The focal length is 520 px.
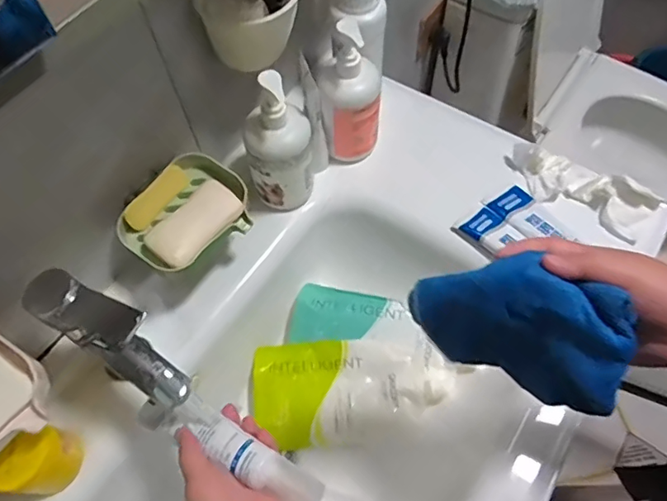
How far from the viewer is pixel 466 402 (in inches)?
24.77

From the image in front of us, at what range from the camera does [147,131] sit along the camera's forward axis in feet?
1.75

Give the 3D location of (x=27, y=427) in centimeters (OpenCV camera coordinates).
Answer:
(-24.5, 14.1, 41.9)

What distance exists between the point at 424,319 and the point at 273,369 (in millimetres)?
323

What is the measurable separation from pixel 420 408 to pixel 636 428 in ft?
3.00

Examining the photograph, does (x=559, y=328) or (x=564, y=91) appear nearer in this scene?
(x=559, y=328)

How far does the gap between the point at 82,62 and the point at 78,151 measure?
8.7 centimetres

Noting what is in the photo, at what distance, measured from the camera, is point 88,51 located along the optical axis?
0.47 meters

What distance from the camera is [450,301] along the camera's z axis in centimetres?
36.5

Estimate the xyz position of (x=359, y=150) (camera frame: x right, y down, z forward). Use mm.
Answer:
(33, -125, 648)

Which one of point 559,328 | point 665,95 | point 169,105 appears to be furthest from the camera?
point 665,95

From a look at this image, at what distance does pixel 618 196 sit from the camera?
625mm

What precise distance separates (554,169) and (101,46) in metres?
0.53

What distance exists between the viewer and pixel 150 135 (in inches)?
21.17

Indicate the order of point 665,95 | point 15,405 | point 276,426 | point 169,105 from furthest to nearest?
point 665,95, point 276,426, point 169,105, point 15,405

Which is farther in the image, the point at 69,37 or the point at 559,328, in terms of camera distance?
the point at 69,37

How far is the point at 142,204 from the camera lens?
54.3 cm

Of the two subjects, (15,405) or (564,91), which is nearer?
(15,405)

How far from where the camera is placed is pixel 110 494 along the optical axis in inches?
22.06

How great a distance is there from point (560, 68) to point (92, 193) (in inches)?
45.92

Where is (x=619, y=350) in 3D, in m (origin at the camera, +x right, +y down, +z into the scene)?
(0.179, 0.062, 0.323)

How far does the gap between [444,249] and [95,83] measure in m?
0.42

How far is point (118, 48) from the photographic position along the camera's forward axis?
475 millimetres
